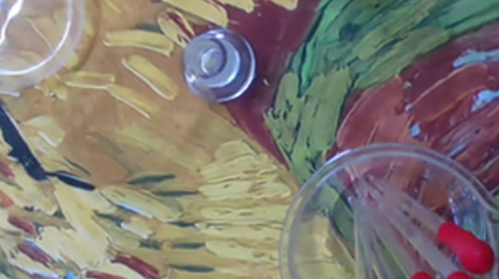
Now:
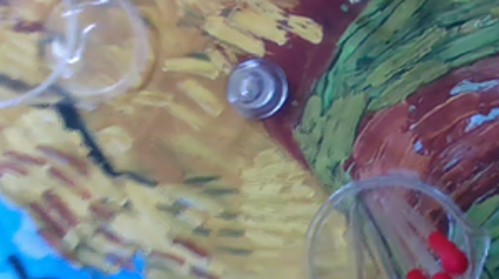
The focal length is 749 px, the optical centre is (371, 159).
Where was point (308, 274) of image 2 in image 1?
out of view
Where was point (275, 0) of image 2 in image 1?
out of view
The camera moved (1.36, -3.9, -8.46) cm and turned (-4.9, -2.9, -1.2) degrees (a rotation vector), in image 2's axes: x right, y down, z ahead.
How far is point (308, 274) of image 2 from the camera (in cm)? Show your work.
Same point in image 1: out of view, so can't triangulate
Depth ≈ 48.3 cm
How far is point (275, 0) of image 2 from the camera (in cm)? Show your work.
Same point in image 1: out of view, so can't triangulate
Depth ≈ 47.3 cm
